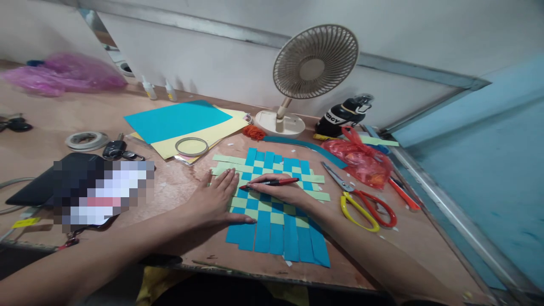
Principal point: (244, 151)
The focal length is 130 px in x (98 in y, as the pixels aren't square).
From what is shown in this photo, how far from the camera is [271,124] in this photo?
1.536ft

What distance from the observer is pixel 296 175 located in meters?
0.376

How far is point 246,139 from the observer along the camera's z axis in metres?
0.451

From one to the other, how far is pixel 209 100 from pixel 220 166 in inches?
16.69

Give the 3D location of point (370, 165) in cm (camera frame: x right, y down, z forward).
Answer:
(37.2, 5.4, 39.3)

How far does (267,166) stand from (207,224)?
22.9 cm

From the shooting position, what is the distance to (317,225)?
0.941 ft

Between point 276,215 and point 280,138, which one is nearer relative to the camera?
point 276,215

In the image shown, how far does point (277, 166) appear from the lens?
385 mm

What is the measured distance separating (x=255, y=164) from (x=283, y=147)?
0.443ft

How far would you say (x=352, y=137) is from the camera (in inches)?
16.69

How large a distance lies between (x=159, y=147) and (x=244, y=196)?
0.275 metres

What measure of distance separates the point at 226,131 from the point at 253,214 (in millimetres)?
320

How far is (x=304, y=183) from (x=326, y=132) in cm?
30.0

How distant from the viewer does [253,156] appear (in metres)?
0.397

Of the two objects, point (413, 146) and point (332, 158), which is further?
point (413, 146)

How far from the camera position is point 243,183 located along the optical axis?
33.4 cm

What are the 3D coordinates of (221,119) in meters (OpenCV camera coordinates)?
(-0.089, -0.157, 0.495)

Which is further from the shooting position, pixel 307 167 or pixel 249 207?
pixel 307 167

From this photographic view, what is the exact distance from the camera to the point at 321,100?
539mm

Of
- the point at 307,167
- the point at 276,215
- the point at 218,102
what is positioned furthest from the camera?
the point at 218,102

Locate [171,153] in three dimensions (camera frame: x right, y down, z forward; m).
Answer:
(-0.196, 0.007, 0.354)

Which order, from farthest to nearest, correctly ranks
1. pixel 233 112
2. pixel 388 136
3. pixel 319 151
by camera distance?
pixel 388 136 > pixel 233 112 > pixel 319 151
